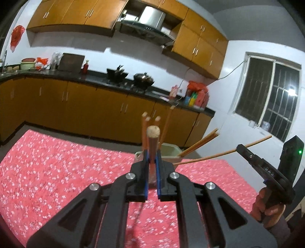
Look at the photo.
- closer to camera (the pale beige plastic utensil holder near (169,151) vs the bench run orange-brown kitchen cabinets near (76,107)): The pale beige plastic utensil holder.
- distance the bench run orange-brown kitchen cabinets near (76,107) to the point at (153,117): 99 cm.
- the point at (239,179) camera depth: 52 cm.
